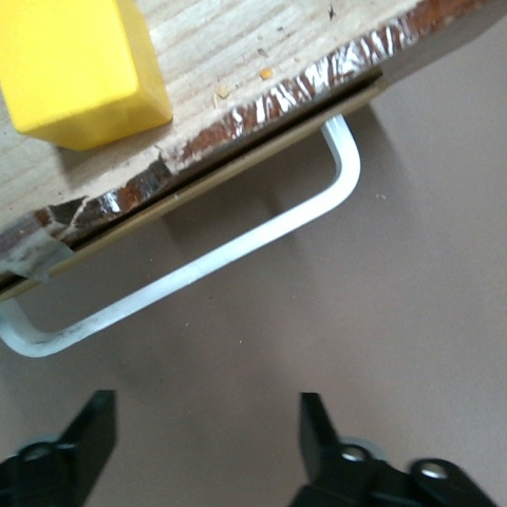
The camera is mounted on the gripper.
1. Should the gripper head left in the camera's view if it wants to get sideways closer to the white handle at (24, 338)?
yes
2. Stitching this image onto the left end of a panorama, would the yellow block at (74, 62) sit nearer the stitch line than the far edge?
no
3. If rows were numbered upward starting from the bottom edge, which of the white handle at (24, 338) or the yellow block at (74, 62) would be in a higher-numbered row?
the yellow block
